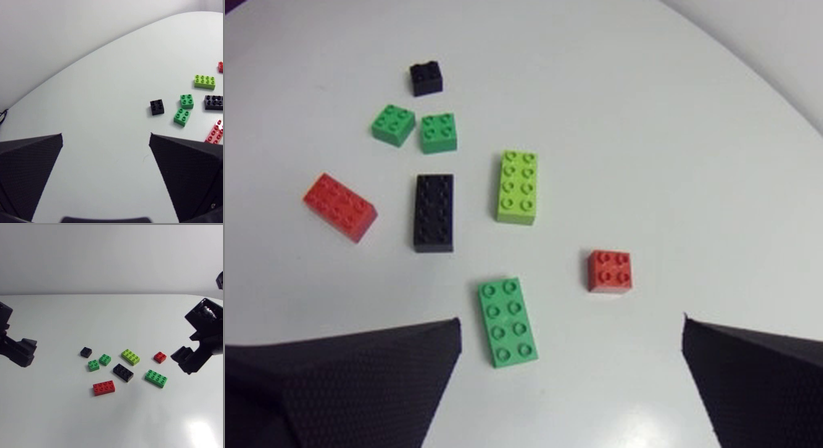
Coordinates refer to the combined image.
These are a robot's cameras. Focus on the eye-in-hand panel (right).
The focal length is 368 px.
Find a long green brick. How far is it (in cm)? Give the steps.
Location: (506, 318)
Opposite edges: (496, 279), (515, 364)
Span in the image = sqrt((515 - 496)**2 + (364 - 279)**2) = 87 px
True span ~ 6.4 cm
Distance from the camera = focal length * true span / span in the image = 368 * 6.4 / 87 = 27.1 cm
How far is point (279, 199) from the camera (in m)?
0.254
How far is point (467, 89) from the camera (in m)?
0.357
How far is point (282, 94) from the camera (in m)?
0.294
